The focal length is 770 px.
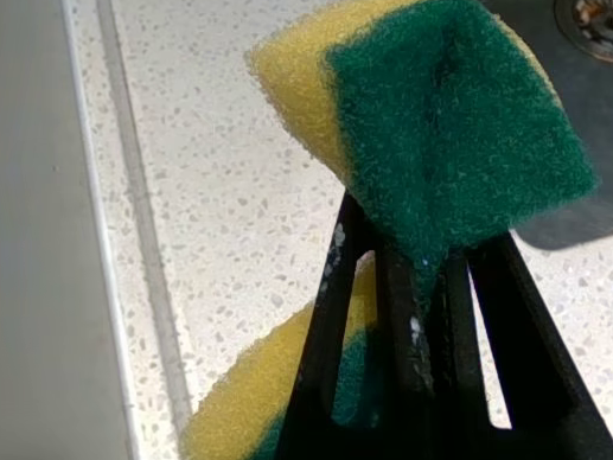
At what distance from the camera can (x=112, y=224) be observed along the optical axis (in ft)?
1.044

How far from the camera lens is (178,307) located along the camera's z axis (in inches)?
13.07

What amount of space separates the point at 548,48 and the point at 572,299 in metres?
0.397

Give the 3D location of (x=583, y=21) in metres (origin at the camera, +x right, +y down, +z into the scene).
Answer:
(0.243, -0.183, 0.662)

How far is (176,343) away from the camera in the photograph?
1.057 ft

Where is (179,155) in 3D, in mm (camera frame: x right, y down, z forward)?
(-59, -35, 363)

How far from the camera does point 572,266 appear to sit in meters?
0.324

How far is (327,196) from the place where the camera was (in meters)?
0.346

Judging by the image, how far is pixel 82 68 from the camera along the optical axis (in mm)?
356

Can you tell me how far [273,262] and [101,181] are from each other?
0.080 meters

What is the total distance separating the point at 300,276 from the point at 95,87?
126mm

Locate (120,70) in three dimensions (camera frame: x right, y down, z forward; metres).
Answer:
(-0.089, -0.076, 0.374)

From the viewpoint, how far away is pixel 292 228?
1.127ft

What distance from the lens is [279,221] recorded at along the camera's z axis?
1.135 ft

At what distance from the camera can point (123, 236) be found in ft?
1.040
